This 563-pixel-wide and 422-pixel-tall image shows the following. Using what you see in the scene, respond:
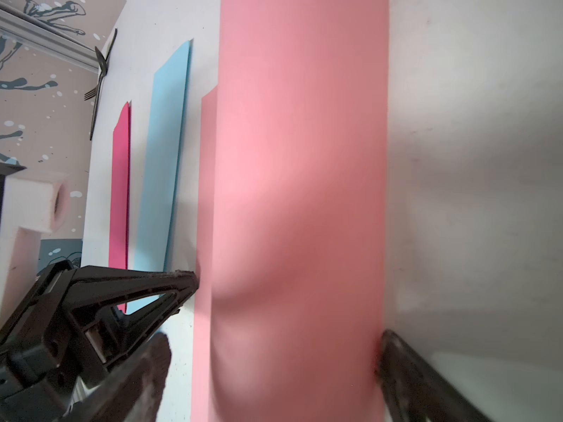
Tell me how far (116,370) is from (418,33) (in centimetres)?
15.5

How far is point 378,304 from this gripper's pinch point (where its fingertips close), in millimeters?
41

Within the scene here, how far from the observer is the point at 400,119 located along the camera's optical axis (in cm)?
10.0

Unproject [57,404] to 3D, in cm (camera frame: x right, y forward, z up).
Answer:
(-12.5, 12.8, -10.0)

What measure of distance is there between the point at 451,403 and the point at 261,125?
8.9cm

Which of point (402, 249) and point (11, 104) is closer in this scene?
point (402, 249)

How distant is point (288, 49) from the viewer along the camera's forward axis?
7.7 cm

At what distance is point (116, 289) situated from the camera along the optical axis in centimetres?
15.8

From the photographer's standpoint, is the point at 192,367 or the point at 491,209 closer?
the point at 491,209

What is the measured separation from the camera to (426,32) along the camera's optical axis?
0.095 m

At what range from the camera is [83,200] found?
63.2 cm

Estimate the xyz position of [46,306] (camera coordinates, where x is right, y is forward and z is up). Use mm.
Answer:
(-139, 135, -52)

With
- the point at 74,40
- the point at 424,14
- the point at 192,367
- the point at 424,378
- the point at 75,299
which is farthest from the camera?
the point at 74,40

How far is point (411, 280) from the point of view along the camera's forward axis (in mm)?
95

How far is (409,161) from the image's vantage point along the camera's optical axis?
3.83 inches

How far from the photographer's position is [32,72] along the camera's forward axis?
54.8 cm

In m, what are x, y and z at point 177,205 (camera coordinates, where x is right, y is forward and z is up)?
(-0.103, 0.231, 0.006)

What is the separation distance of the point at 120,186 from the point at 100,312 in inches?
11.03

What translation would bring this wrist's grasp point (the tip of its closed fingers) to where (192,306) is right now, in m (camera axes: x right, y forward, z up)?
(-0.077, 0.105, -0.026)

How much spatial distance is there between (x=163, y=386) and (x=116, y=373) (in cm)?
3.3

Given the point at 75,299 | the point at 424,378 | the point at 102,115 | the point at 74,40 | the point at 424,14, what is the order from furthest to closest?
1. the point at 74,40
2. the point at 102,115
3. the point at 75,299
4. the point at 424,14
5. the point at 424,378

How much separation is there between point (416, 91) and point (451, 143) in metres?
0.024

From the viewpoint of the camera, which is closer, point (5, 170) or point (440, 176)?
point (440, 176)

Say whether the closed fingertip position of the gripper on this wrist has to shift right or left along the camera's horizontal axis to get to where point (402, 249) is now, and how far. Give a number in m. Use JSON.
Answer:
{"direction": "right", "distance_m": 0.047}

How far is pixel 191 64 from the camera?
231 millimetres

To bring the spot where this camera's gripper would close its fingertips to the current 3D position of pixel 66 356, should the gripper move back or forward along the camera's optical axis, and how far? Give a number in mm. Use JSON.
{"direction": "forward", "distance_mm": 42}
